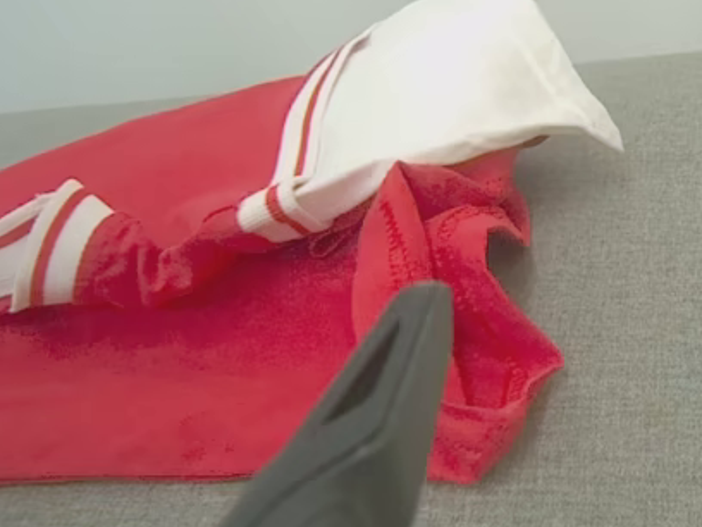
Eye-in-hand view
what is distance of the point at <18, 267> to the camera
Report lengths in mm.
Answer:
287 mm.
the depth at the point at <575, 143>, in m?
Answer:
The camera is 0.33 m from the point at <575, 143>.
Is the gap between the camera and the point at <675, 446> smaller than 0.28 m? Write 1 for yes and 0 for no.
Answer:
1
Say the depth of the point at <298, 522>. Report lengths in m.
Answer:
0.08 m, roughly.
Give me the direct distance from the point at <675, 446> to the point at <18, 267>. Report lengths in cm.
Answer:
It comes to 20 cm.
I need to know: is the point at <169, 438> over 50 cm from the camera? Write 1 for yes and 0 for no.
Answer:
0
